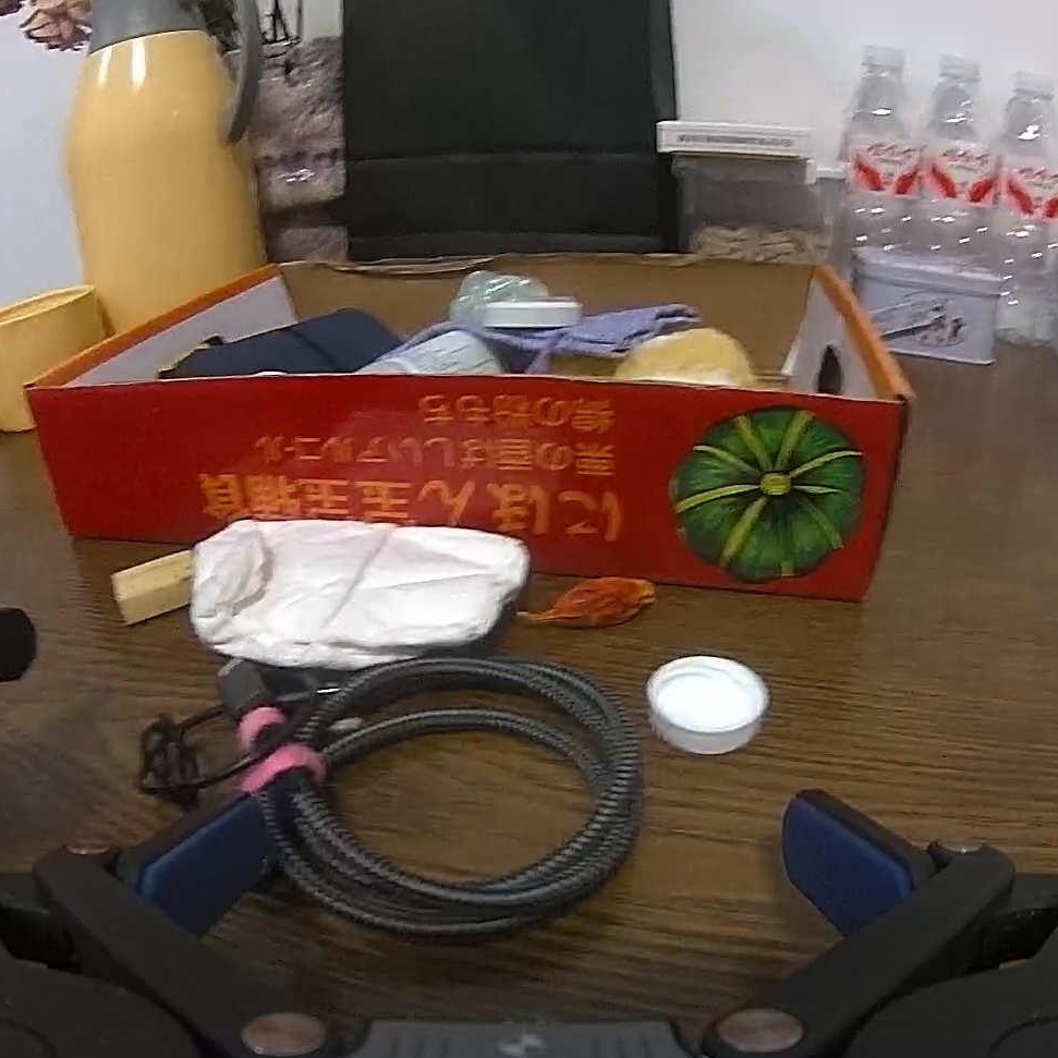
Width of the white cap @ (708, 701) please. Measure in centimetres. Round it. 3 centimetres
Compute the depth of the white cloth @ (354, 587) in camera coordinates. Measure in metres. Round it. 0.23 metres
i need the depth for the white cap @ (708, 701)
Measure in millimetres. 204 millimetres
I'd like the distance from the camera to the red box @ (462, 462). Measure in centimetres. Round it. 26 centimetres
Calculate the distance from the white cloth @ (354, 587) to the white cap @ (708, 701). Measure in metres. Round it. 0.10 metres
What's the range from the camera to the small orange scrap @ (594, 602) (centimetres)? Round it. 25 centimetres
